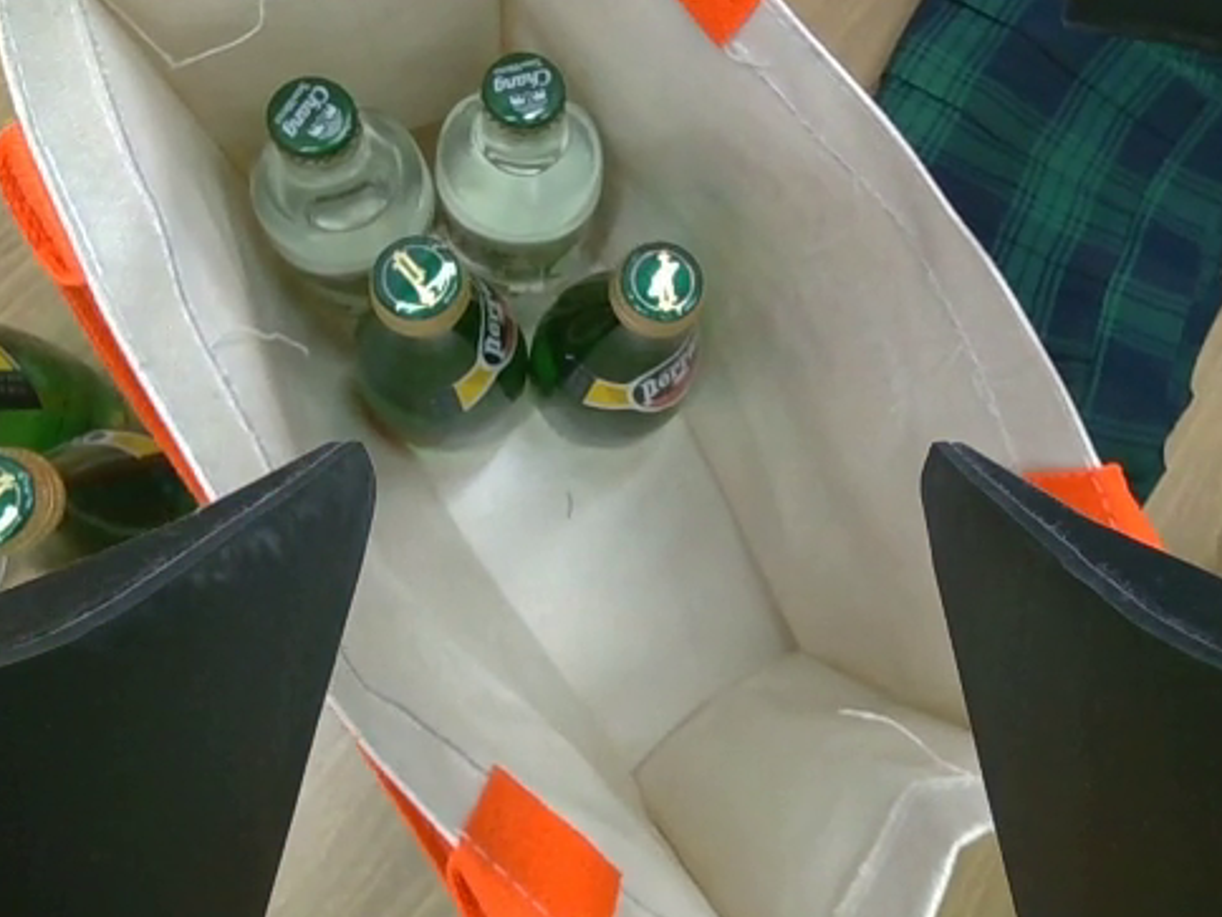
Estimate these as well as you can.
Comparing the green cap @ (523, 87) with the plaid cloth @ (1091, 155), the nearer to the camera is the green cap.
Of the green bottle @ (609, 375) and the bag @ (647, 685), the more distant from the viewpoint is the bag.
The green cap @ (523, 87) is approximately 2.6 cm in width.
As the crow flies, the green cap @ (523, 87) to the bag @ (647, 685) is 27.2 cm.
